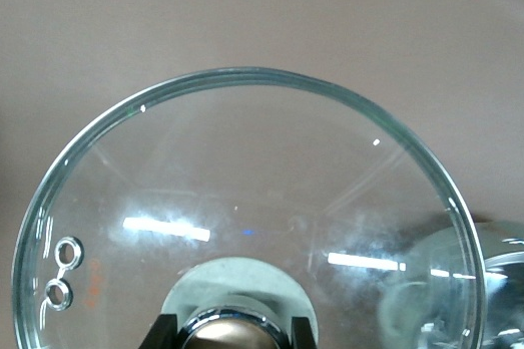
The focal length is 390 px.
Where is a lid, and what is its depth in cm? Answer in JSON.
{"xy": [150, 231], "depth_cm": 22.0}
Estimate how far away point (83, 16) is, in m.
0.51
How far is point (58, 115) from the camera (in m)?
0.53
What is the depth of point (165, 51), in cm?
51.4
